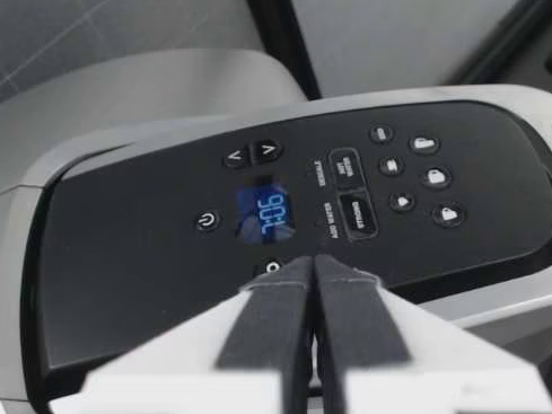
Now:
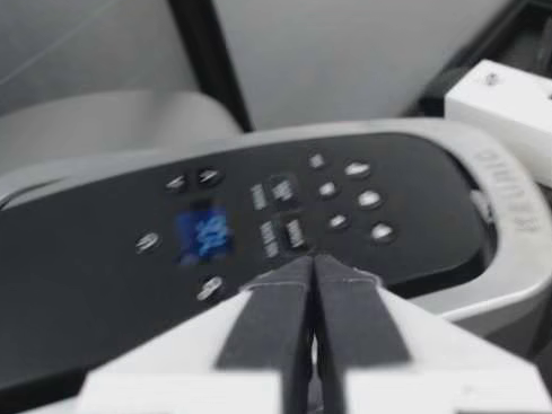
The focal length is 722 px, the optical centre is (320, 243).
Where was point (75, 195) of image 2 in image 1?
[134, 166]
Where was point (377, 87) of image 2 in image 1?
[443, 29]
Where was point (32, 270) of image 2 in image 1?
[93, 244]
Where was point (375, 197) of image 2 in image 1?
[442, 176]
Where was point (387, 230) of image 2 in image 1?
[455, 213]
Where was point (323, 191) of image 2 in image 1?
[388, 168]
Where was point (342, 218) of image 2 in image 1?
[407, 198]
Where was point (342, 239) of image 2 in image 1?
[407, 222]
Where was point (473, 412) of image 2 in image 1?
on the gripper
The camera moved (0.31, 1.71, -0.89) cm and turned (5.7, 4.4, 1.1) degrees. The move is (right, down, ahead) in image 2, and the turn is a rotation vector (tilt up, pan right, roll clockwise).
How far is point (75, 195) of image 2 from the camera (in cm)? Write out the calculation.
Same point in image 1: (134, 166)
Lens distortion: small
Without the rotation = (134, 166) rotated by (-5.7, -4.4, -1.1) degrees = (74, 241)
Parallax in y = 241 − 195 = 46 px
Pixels from centre = 241 − 243 = -2 px
Depth = (focal length × move down − pixels from centre × move ahead) ÷ parallax = (722 × 1.71 − (-2) × (-0.89)) ÷ 46 = (1234.62 − 1.78) ÷ 46 = 1232.84 ÷ 46 = 26.8 cm
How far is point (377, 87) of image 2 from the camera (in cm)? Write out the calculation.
Same point in image 1: (443, 29)
Lens distortion: small
Without the rotation = (443, 29) rotated by (-5.7, -4.4, -1.1) degrees = (381, 105)
Parallax in y = 105 − 87 = 18 px
Pixels from centre = 105 − 243 = -138 px
Depth = (focal length × move down − pixels from centre × move ahead) ÷ parallax = (722 × 1.71 − (-138) × (-0.89)) ÷ 18 = (1234.62 − 122.82) ÷ 18 = 1111.8 ÷ 18 = 61.8 cm
